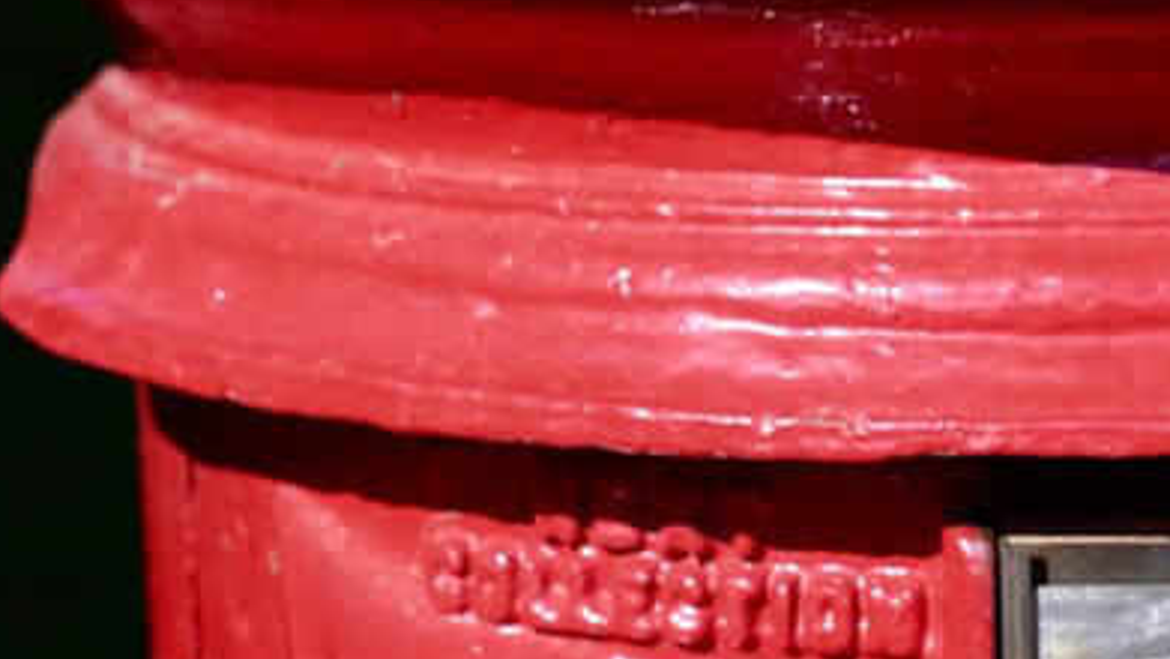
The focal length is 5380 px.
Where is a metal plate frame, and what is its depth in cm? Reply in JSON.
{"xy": [1147, 573], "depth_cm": 101.1}
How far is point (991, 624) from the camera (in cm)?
101.3
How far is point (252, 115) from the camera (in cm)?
106.1
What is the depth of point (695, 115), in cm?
100.4
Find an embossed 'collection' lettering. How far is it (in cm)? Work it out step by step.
Position in the image: (668, 588)
Endpoints: (423, 558), (926, 618)
Size in pixels = √((926 − 423)² + (618 − 558)²) = 507 px
Physical size ≈ 9.7 cm
Distance from the camera = focal length × physical size ÷ size in pixels = 5380 × 9.7 ÷ 507 = 102.9 cm
